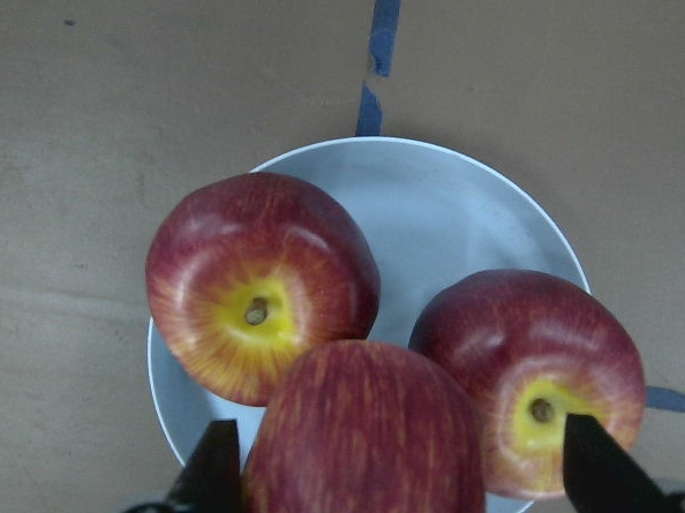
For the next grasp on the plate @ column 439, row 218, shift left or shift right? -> The answer is right.
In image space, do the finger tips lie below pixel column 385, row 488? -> No.
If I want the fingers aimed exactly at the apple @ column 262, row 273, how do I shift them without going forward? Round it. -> 4cm left and 5cm up, roughly.
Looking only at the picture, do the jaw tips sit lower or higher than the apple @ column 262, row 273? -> In the picture, the jaw tips appear lower than the apple @ column 262, row 273.
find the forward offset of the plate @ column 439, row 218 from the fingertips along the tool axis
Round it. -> Approximately 6cm.
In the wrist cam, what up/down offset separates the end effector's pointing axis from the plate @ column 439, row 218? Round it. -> 6cm up.
